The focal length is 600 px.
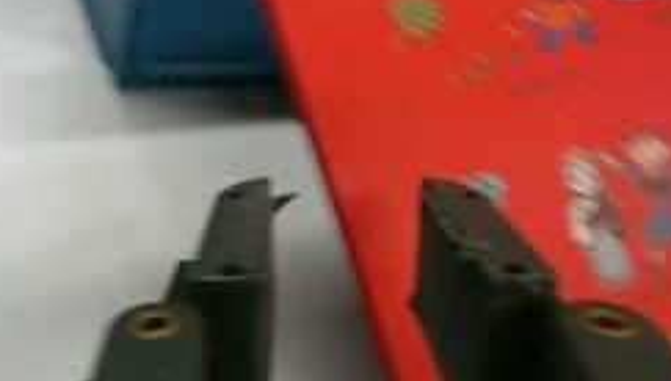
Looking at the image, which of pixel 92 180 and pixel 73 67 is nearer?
pixel 92 180

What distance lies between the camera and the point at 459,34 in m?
0.155

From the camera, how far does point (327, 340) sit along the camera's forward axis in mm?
200

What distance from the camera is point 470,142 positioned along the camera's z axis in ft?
0.493

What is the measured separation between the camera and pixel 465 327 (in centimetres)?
7.9

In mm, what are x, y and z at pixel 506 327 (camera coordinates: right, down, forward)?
(20, 16, 72)

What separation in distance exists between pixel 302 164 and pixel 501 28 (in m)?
0.111

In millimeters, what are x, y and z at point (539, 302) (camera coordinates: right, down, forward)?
(24, 13, 71)

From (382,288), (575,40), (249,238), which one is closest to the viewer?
(249,238)

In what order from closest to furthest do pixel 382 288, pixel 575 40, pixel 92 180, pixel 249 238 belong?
pixel 249 238 → pixel 382 288 → pixel 575 40 → pixel 92 180

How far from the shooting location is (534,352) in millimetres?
73

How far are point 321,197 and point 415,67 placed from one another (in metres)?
0.099

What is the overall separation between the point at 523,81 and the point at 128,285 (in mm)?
129

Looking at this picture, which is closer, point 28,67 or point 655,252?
point 655,252

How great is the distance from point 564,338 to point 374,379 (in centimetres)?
14.2

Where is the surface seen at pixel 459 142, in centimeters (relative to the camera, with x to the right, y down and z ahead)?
(3.0, -1.2, 14.9)

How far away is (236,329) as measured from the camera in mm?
74

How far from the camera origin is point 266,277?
0.254ft

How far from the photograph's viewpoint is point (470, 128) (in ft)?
0.495

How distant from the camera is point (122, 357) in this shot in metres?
0.061

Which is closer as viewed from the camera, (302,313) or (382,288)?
(382,288)

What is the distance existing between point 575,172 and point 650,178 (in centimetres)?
2.0

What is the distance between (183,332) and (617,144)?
0.131 m
